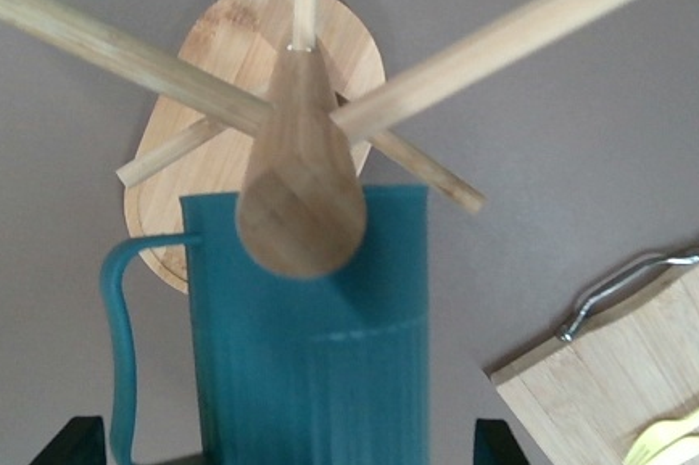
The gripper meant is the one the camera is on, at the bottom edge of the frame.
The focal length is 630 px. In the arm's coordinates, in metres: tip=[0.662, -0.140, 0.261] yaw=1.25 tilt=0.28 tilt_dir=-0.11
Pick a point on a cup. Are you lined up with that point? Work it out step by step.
Cup: pixel (314, 372)
Going straight down, the gripper lands at: (289, 446)
Gap right in the picture ~ 0.007 m
Gap up in the picture ~ 0.020 m
Picture right, in the arm's axes = (cos(yaw), sin(yaw)) = (cos(1.25), sin(1.25)) = (0.315, 0.949)
Picture up, in the arm's axes = (-sin(yaw), cos(yaw)) = (-0.949, 0.315)
Move = gap right * picture right + gap up * picture up = 0.007 * (0.315, 0.949) + 0.020 * (-0.949, 0.315) = (-0.017, 0.013) m
New position = tip + move = (0.662, -0.140) + (-0.017, 0.013) = (0.645, -0.127) m
Distance to move = sqrt((-0.017)**2 + 0.013**2) = 0.021 m
Lined up (within 0.02 m)? 0.021 >= 0.02, so no
